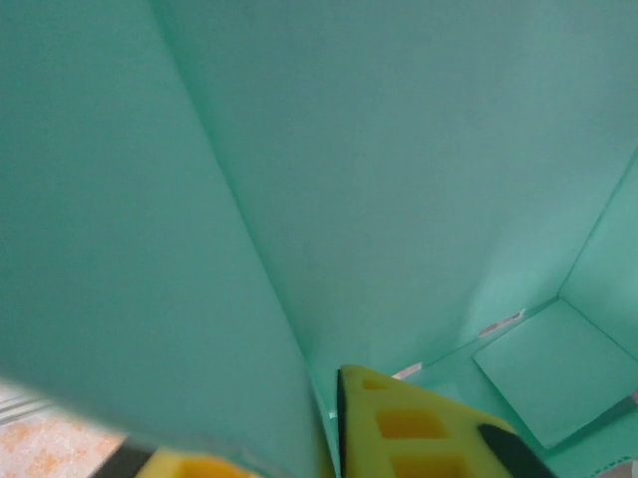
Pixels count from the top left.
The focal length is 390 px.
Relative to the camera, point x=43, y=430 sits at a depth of 72cm.
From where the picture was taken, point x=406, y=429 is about 7cm away.
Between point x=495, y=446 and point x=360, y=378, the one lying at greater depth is point x=360, y=378.
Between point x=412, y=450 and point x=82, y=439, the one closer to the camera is point x=412, y=450.
